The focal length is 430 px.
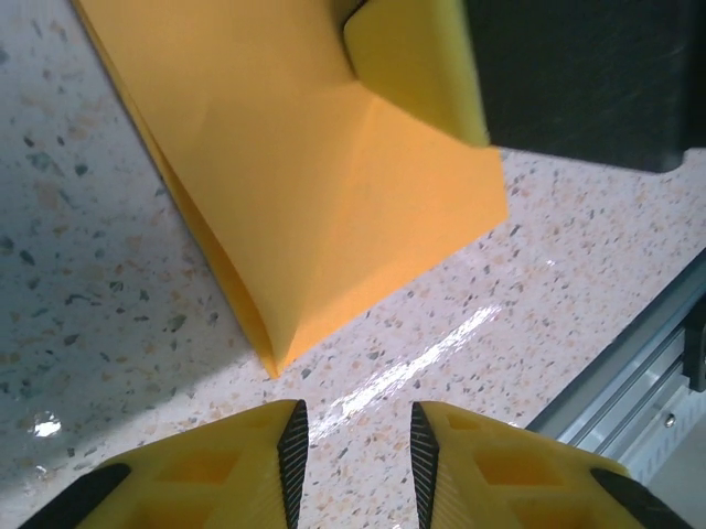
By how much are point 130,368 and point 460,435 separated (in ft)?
0.24

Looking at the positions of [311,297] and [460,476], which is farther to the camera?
[311,297]

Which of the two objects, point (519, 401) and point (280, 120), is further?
point (519, 401)

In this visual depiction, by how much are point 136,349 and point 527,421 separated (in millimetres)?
172

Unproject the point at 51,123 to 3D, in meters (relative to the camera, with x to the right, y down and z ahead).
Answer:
(-0.054, -0.025, 0.077)

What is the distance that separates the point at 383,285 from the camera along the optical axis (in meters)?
0.13

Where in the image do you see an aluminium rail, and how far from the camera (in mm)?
(651, 365), 257 mm

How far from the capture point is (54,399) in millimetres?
89

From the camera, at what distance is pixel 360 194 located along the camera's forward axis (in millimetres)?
115

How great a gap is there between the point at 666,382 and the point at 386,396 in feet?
0.79

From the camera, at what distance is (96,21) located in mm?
76

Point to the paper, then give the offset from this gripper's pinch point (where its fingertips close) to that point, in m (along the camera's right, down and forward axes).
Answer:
[332, 187], offset (-0.006, -0.054, 0.017)

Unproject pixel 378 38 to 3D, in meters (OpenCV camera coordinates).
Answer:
(0.005, -0.046, 0.087)

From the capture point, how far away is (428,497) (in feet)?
0.25

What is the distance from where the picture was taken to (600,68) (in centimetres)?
6.8

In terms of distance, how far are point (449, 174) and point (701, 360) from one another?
263 millimetres

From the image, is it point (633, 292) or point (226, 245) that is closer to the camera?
point (226, 245)

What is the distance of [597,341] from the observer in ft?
0.69

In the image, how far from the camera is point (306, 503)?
0.445 ft
